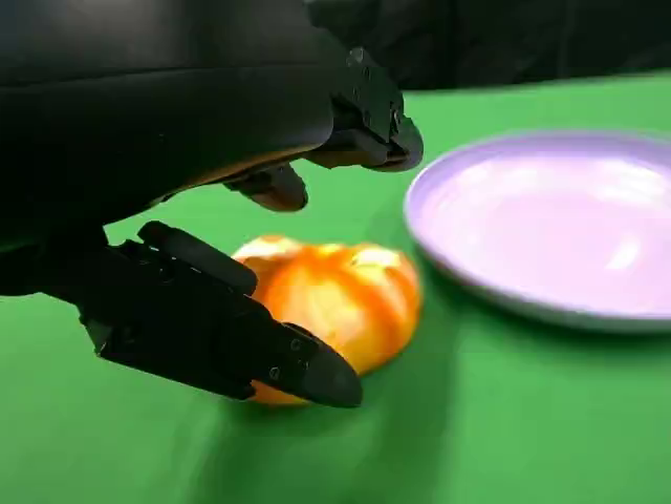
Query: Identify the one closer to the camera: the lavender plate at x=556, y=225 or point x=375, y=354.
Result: Point x=375, y=354
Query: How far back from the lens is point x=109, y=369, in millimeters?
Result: 209 mm
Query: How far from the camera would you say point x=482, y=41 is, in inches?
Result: 33.7 in
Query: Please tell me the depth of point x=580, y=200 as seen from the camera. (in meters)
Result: 0.268 m
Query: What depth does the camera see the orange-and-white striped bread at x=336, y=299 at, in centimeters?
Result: 16.6 cm
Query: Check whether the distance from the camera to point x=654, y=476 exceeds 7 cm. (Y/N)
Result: Y
